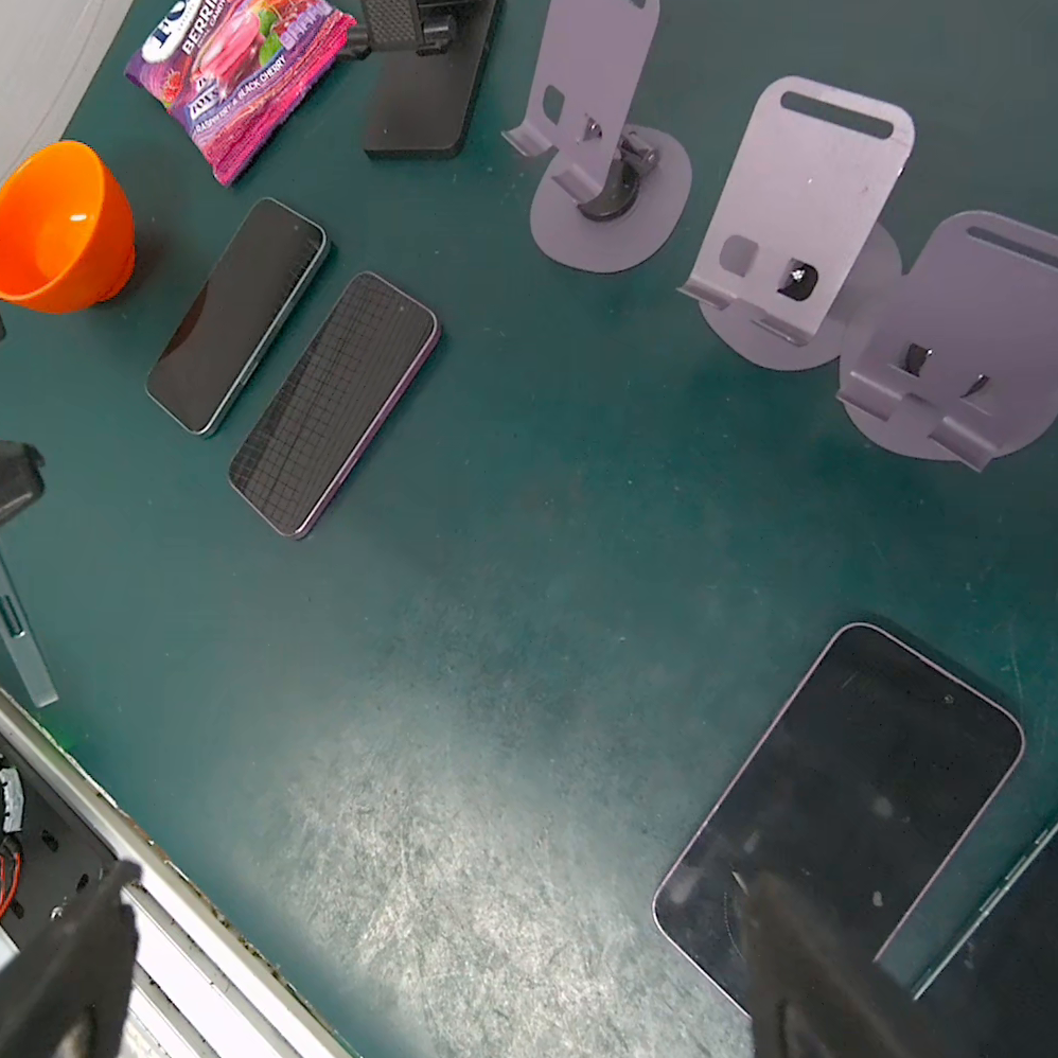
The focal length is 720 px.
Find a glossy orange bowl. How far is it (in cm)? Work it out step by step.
Position in the image: (58, 226)
Edges: (57, 143), (57, 313)
Size in the image = 313 - 143 = 170 px
Real size ≈ 11.5 cm
Depth = focal length · real size / size in the image = 720 · 11.5 / 170 = 48.7 cm
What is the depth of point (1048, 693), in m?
0.274
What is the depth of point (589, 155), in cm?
33.3
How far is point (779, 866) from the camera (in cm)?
29.1
